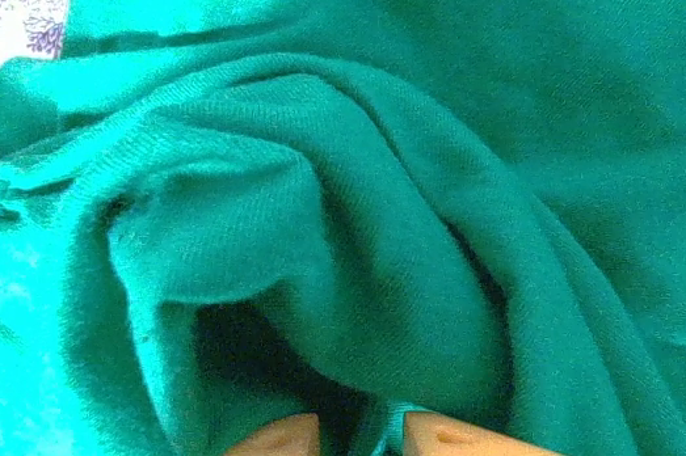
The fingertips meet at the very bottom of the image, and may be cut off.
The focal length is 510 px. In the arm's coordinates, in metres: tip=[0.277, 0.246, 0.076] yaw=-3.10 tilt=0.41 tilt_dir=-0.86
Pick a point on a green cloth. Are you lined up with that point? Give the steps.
Green cloth: pixel (346, 174)
Spot straight below the gripper: (361, 435)
Gap right in the image ≈ -0.001 m
Gap up in the image ≈ 0.047 m
Image right, in the arm's axes = (cos(yaw), sin(yaw)) = (cos(-3.10), sin(-3.10)) = (-0.999, -0.042)
Image up, in the arm's axes = (-sin(yaw), cos(yaw)) = (0.042, -0.999)
Move = gap right × image right + gap up × image up = -0.001 × (-0.999, -0.042) + 0.047 × (0.042, -0.999) = (0.003, -0.047) m
Goal = tip + move = (0.277, 0.246) + (0.003, -0.047) = (0.280, 0.199) m
Length of the move = √(0.003² + (-0.047)²) = 0.047 m
Lined up (within 0.02 m)? 0.047 ≥ 0.02, so no
